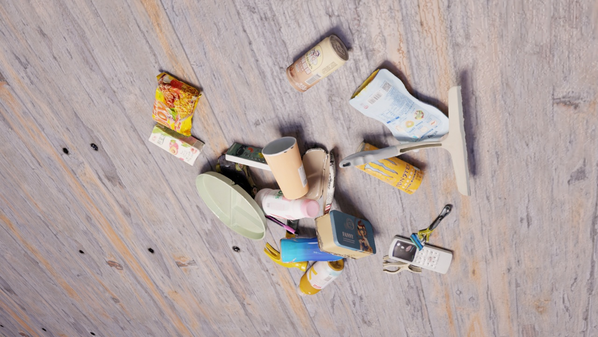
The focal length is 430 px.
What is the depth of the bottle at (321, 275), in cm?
119.9
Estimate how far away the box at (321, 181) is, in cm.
97.6
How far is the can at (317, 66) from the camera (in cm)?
81.2
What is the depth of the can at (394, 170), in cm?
91.5
